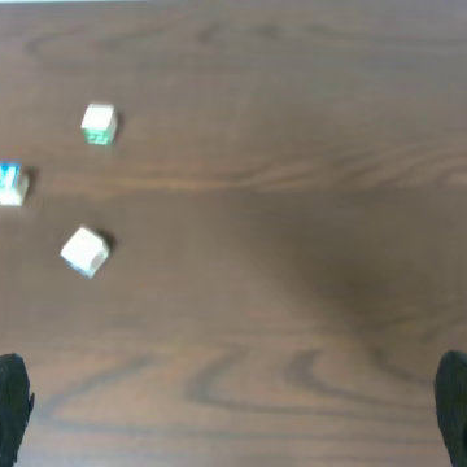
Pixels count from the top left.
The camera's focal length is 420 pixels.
Operator: Q: lateral offset of the cube near (97,125) from the end effector's fingertips. Round it.
Robot: Just about 0.15 m left.
Operator: Along the approach axis only, how far from the fingertips to the cube near (97,125)? Round it.
Robot: Close to 0.41 m.
